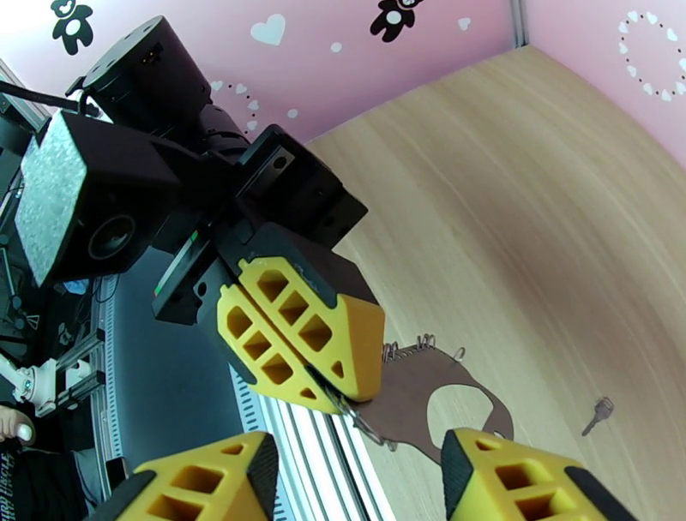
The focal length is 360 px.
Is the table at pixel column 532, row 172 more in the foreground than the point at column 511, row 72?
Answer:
Yes.
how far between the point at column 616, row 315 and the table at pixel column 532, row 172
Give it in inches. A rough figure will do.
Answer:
In the real scene, the point at column 616, row 315 and the table at pixel column 532, row 172 are separated by 10 inches, point to point.
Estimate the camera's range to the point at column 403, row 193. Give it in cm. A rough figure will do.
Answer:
Along the camera's viewing axis, the point at column 403, row 193 is 57 centimetres out.
